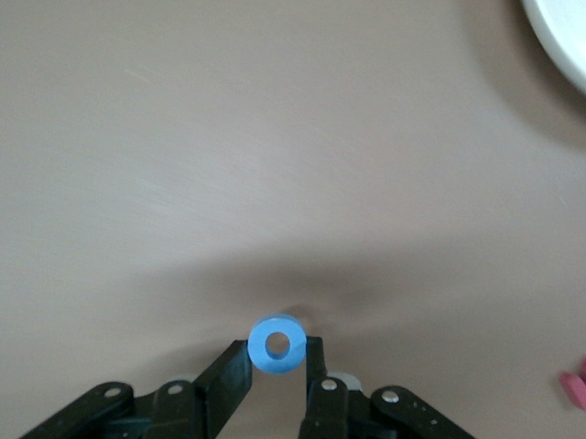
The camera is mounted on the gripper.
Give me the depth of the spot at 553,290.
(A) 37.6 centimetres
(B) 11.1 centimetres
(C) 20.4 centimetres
(C) 20.4 centimetres
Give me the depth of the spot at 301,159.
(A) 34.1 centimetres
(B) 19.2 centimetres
(B) 19.2 centimetres
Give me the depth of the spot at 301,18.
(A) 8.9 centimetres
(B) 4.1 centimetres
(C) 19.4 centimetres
(C) 19.4 centimetres
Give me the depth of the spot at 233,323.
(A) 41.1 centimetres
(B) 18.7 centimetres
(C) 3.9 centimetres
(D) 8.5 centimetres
(B) 18.7 centimetres
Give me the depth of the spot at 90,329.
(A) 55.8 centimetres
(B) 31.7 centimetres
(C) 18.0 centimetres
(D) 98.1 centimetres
(C) 18.0 centimetres
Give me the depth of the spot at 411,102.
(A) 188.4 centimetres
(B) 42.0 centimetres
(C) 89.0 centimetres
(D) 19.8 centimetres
(D) 19.8 centimetres
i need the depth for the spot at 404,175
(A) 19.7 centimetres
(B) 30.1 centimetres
(A) 19.7 centimetres
